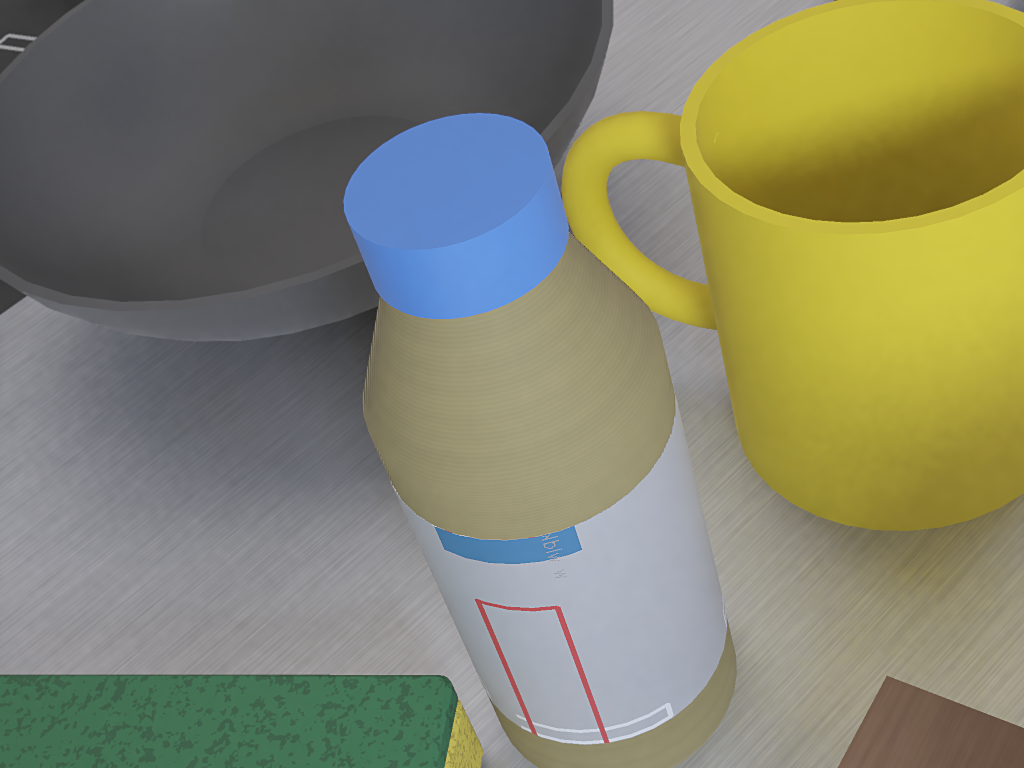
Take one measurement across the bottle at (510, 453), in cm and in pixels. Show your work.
Physical size ~ 4.7 cm
Opposite edges: (391, 483), (679, 412)
Size in the image = sqrt((679 - 391)**2 + (483 - 412)**2) = 297 px
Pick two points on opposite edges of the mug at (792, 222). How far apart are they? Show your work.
Physical size ~ 10.0 cm
Opposite edges: (792, 14), (792, 503)
Size in the image = 503 - 14 = 489 px
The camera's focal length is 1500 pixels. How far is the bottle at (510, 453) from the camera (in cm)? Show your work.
Depth = focal length * physical size / size in the image = 1500 * 4.7 / 297 = 23.7 cm
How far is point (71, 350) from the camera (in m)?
0.413
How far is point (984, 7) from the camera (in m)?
0.287
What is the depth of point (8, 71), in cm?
43.2
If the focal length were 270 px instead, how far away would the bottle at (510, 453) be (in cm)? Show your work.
Depth = focal length * physical size / size in the image = 270 * 4.7 / 297 = 4.3 cm
